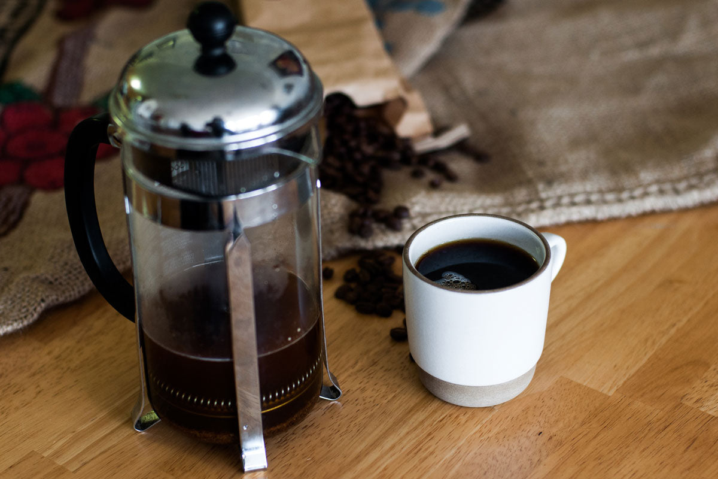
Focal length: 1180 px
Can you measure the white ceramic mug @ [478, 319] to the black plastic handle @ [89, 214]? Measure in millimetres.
approx 219 millimetres
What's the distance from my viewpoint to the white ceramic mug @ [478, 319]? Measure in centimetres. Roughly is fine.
Around 64 centimetres.
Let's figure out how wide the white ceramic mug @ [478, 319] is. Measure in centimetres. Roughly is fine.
Probably around 8 centimetres.
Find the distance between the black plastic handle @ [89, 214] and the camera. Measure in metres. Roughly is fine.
0.64 metres or so.
